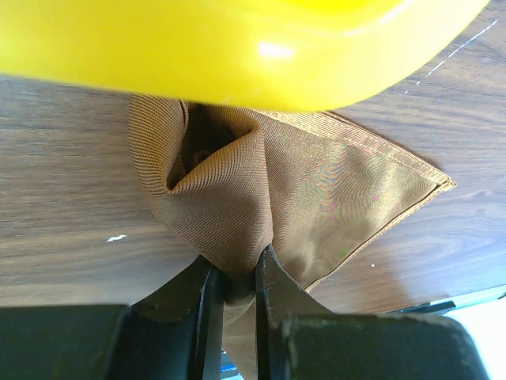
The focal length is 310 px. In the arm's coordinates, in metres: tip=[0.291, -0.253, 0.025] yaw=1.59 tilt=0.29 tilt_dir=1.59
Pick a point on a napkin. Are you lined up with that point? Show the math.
Napkin: pixel (332, 198)
Spot straight below the gripper: (233, 220)
Gap right in the image ~ 0.055 m
Gap up in the image ~ 0.000 m
Image right, in the arm's axes = (cos(yaw), sin(yaw)) = (cos(1.59), sin(1.59)) = (-0.019, 1.000)
Image up, in the arm's axes = (-sin(yaw), cos(yaw)) = (-1.000, -0.019)
Move = gap right * image right + gap up * image up = 0.055 * (-0.019, 1.000) + 0.000 * (-1.000, -0.019) = (-0.001, 0.055) m
Target = tip + move = (0.291, -0.253) + (-0.001, 0.055) = (0.290, -0.198) m
Length of the move = sqrt((-0.001)**2 + 0.055**2) = 0.055 m
Lined up (within 0.02 m)? 0.055 >= 0.02, so no
